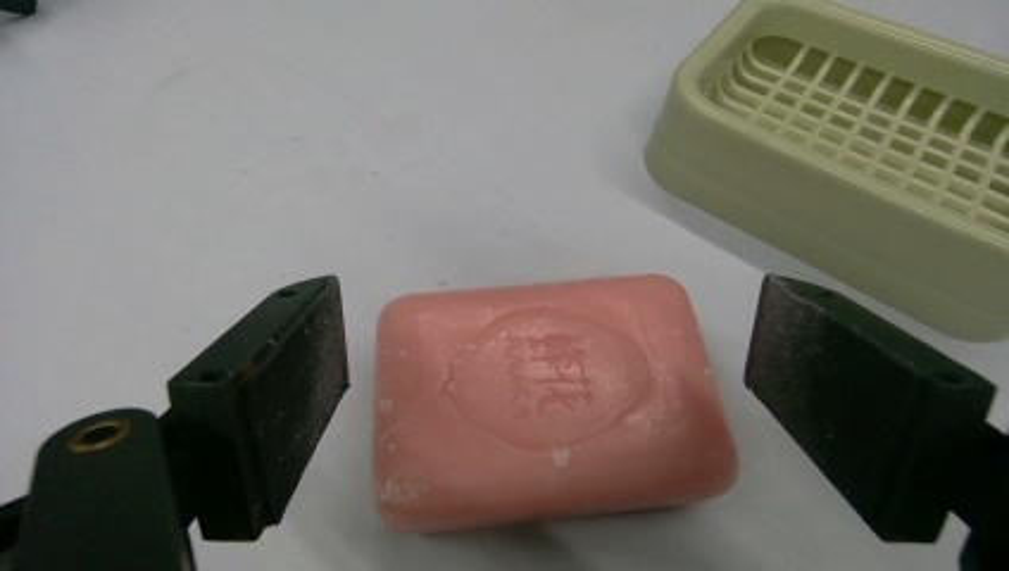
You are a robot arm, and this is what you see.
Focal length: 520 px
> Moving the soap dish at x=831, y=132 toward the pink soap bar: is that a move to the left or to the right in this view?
Left.
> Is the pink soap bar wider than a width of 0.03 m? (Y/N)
Y.
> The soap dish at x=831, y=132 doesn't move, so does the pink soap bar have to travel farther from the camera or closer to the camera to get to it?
Farther.
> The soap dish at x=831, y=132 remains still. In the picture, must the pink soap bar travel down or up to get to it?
Up.
